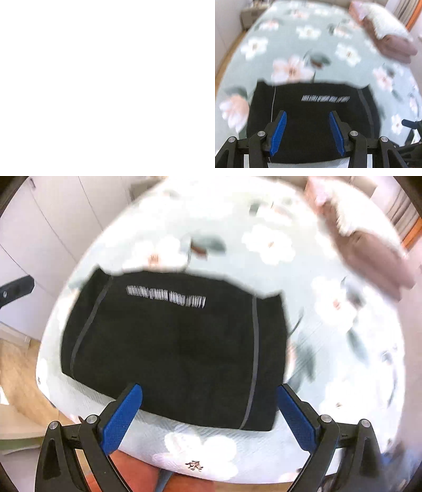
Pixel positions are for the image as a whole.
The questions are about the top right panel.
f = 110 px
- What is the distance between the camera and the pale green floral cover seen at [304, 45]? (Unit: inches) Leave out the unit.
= 24.6
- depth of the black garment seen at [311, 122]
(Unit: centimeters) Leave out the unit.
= 32.6
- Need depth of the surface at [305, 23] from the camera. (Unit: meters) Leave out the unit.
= 0.795
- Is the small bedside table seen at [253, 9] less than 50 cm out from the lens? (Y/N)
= N
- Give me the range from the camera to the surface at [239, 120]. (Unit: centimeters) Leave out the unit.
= 32.0
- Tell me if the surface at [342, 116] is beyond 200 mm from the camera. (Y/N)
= Y
